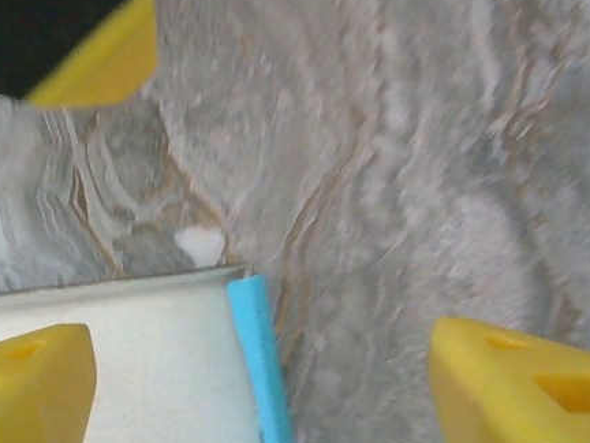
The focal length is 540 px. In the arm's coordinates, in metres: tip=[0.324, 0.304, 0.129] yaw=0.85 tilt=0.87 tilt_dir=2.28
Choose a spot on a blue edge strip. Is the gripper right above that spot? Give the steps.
Blue edge strip: pixel (264, 390)
Going straight down, the gripper lands at: (215, 364)
Error right in the picture ≈ 0.016 m
Error up in the picture ≈ -0.009 m
Picture right, in the arm's axes = (cos(yaw), sin(yaw)) = (cos(0.85), sin(0.85)) = (0.660, 0.751)
Picture up, in the arm's axes = (-sin(yaw), cos(yaw)) = (-0.751, 0.660)
Move = error right * picture right + error up * picture up = 0.016 * (0.660, 0.751) + (-0.009) * (-0.751, 0.660) = (0.017, 0.006) m
New position = tip + move = (0.324, 0.304) + (0.017, 0.006) = (0.341, 0.310) m
Length of the move = sqrt(0.017^2 + 0.006^2) = 0.018 m
Lined up (within 0.02 m)? 0.018 < 0.02, so yes
